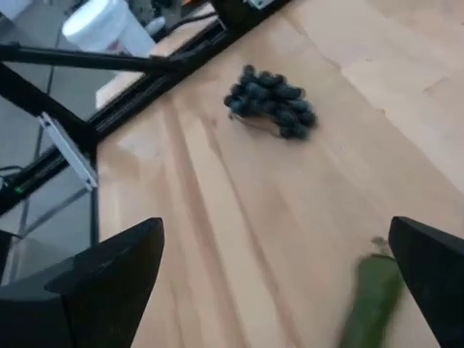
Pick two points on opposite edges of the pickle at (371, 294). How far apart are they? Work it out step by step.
Real size ~ 3.5 cm
Edge pixels: (354, 290), (399, 301)
Size in pixels = sqrt((399 - 354)**2 + (301 - 290)**2) = 46 px
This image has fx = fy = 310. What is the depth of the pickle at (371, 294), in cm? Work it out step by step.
Distance = focal length * real size / size in pixels = 310 * 3.5 / 46 = 23.6 cm
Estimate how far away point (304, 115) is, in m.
0.373
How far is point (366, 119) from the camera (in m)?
0.347
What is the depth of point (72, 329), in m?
0.060
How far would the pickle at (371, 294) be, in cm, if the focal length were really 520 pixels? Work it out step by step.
Distance = focal length * real size / size in pixels = 520 * 3.5 / 46 = 39.6 cm
